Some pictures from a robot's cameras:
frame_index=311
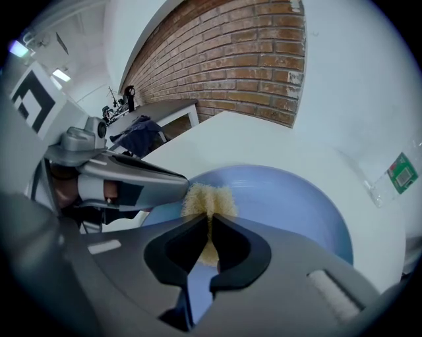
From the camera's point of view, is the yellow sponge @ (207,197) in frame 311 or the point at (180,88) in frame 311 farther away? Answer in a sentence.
The point at (180,88) in frame 311 is further.
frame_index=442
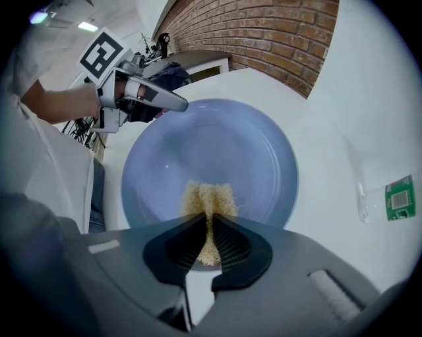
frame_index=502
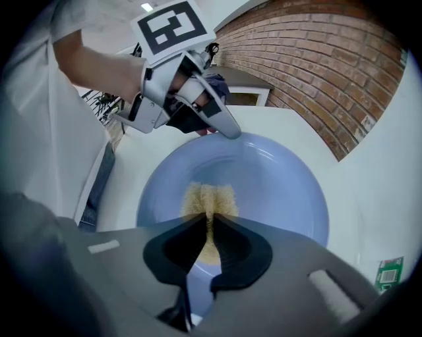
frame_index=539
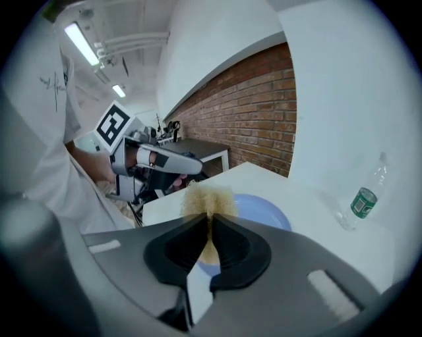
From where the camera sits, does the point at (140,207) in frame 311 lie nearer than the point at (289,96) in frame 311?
yes
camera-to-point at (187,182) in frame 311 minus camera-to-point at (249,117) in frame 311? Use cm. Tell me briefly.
-18.5 cm, approximately.
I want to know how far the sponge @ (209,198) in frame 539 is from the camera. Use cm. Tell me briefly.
Looks like 12.1 cm.
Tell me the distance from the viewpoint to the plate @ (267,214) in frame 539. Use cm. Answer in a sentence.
I'd say 25.1 cm.
